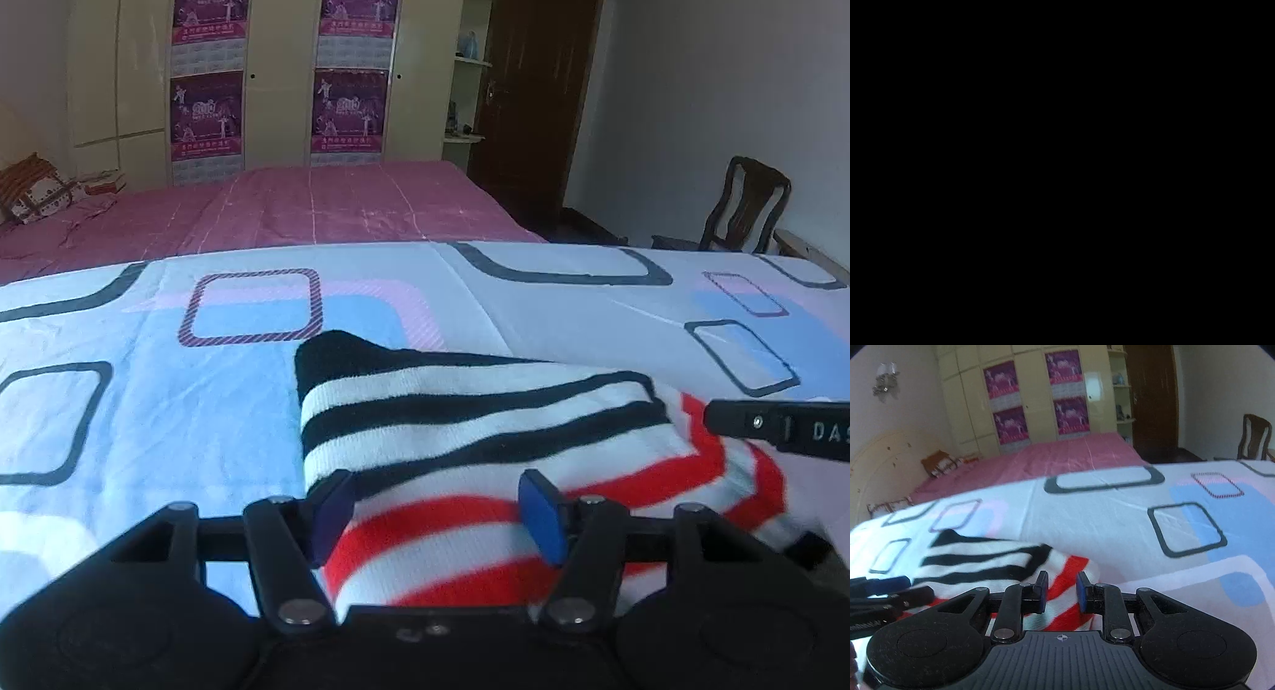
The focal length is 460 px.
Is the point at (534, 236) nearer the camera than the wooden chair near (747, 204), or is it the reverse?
The point at (534, 236)

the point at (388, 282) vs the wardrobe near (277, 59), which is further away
The wardrobe near (277, 59)

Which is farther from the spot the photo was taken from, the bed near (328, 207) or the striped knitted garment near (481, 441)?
The bed

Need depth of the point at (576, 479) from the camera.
0.17 meters

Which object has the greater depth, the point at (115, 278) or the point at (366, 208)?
The point at (366, 208)

